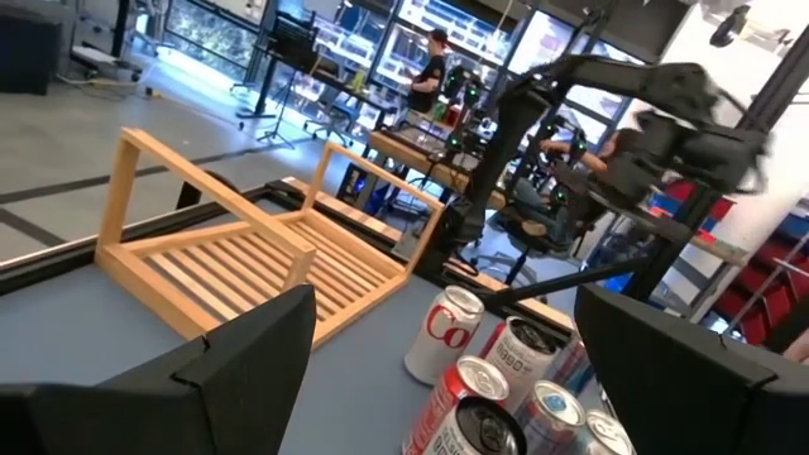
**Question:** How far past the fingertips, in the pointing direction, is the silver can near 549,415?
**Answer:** 18.7 centimeters

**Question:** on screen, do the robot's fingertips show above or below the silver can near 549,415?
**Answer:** above

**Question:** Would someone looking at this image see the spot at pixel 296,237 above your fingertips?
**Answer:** yes

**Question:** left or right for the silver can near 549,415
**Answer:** right

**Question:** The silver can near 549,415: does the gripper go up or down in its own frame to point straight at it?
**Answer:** down

